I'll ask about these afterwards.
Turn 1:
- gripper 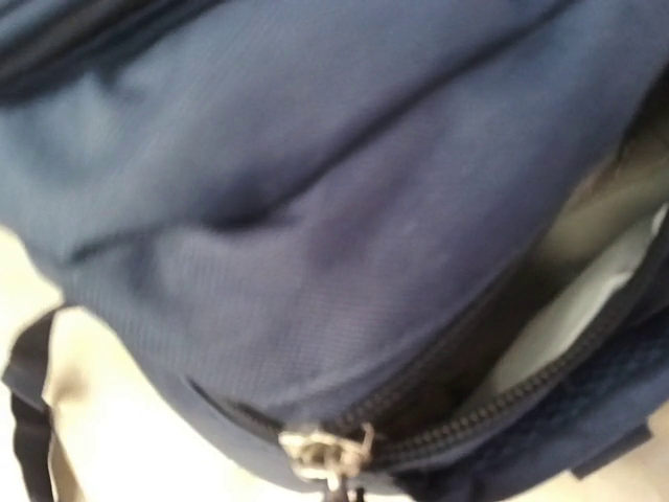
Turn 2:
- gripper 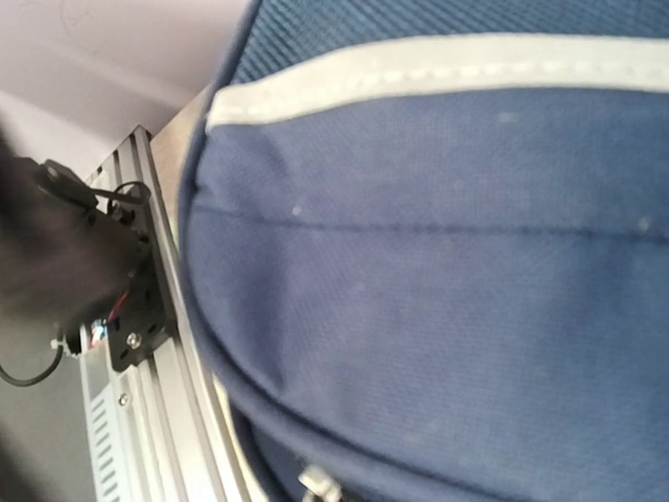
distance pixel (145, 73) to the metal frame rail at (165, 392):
14 in
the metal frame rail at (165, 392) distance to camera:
14 in
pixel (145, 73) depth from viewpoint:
22 in
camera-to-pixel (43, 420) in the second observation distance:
18 in
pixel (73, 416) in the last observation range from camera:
16 in
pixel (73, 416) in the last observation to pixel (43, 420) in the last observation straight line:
2 in
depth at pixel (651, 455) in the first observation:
6 in
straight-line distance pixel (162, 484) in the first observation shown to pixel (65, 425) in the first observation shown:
3 in
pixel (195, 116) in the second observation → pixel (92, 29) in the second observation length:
6 in
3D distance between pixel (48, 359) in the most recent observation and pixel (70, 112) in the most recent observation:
11 in
